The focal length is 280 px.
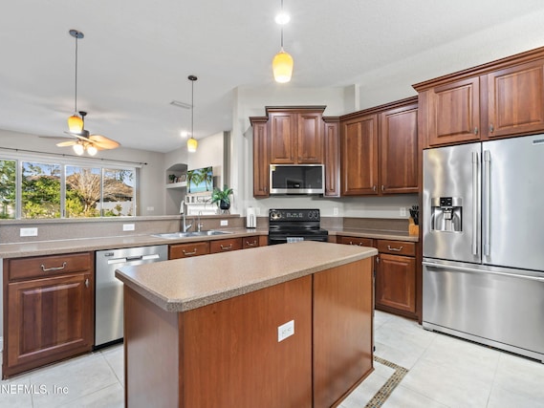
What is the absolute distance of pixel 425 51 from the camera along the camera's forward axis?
10.5 ft

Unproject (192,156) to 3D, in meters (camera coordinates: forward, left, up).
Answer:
(7.45, 2.15, 1.29)

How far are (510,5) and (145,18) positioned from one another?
3.31m

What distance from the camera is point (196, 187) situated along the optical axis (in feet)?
23.2

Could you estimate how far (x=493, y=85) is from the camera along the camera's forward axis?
92.3 inches

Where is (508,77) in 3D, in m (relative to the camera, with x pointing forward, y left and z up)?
(2.28, -1.92, 1.03)

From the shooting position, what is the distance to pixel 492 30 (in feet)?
9.28

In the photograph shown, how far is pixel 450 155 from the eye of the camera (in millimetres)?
2531

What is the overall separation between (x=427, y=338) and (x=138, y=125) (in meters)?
6.28

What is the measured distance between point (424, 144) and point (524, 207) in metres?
0.95

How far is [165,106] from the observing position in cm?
485

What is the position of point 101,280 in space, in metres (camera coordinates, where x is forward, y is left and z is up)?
(2.20, 1.36, -0.61)

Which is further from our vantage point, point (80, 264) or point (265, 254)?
point (80, 264)

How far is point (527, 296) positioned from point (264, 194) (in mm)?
2767

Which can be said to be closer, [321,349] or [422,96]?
[321,349]

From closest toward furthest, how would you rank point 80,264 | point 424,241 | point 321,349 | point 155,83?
point 321,349
point 80,264
point 424,241
point 155,83

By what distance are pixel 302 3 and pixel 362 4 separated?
20.8 inches

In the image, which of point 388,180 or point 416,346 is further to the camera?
point 388,180

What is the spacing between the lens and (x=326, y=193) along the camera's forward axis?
3787 millimetres

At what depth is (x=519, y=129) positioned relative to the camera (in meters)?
2.23

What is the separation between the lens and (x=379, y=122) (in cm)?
335

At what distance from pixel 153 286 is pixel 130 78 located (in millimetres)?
3735

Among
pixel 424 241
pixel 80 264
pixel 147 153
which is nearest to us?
pixel 80 264
